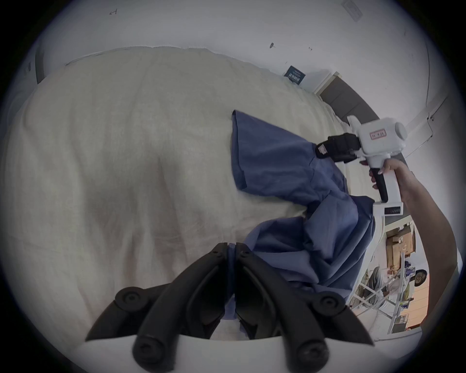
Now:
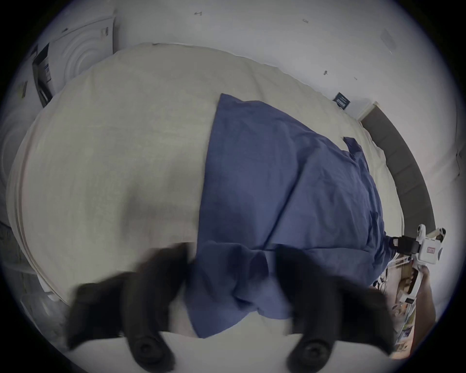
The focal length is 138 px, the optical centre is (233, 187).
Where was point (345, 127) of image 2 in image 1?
[298, 107]
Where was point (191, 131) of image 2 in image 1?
out of view
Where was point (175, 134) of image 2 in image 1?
out of view
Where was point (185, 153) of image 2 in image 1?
out of view
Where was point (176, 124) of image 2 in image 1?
out of view
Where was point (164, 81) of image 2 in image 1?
out of view
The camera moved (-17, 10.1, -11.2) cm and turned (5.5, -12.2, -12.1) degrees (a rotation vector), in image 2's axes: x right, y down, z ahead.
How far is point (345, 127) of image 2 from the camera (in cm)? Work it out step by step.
Same point in image 1: (298, 107)
Lens distortion: too large to triangulate
Depth: about 50.0 cm
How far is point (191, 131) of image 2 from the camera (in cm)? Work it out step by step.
Same point in image 1: out of view, so can't triangulate
Depth: about 19.6 cm
